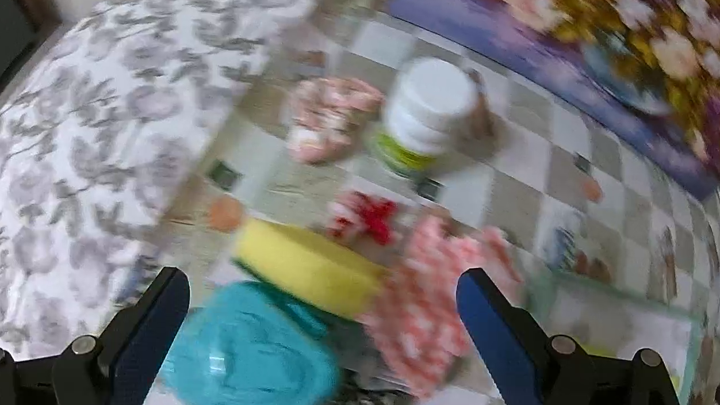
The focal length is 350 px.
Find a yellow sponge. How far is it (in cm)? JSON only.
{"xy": [298, 260], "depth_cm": 16.5}
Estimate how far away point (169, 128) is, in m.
0.310
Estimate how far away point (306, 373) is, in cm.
15.5
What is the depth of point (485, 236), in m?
0.254
